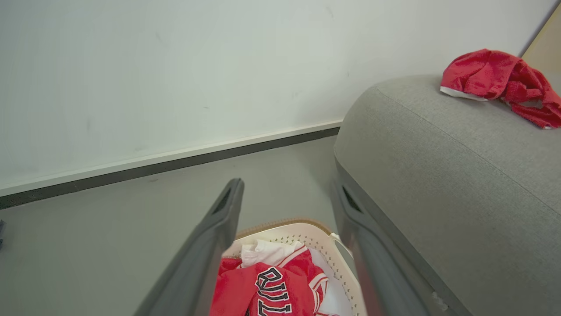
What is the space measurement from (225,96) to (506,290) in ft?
2.31

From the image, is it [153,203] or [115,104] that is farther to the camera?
[153,203]

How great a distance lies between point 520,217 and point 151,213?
749 millimetres

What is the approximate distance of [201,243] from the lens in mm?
71

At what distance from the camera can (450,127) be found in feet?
1.26

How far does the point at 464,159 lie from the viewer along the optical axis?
0.35 meters

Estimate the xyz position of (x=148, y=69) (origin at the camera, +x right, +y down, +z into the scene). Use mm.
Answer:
(-303, -224, 478)

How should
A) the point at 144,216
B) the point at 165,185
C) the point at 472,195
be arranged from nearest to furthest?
1. the point at 472,195
2. the point at 144,216
3. the point at 165,185

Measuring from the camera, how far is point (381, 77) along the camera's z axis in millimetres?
804

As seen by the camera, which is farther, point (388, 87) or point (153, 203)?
point (153, 203)

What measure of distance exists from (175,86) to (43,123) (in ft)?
0.98

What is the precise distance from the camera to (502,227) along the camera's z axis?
0.31m

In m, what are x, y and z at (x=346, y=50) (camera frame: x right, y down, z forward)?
(0.206, -0.370, 0.667)

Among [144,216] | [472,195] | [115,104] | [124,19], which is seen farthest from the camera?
[144,216]

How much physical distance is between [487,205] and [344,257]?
0.794 ft

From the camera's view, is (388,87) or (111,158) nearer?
(388,87)

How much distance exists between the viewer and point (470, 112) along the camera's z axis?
1.291 ft

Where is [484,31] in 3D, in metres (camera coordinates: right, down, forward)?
(0.884, -0.593, 0.876)

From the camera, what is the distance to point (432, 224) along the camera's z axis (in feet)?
1.32

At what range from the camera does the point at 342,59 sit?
68.4cm

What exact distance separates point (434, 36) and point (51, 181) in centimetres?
131.7

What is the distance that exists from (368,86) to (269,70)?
424 millimetres

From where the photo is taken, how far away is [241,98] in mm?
625
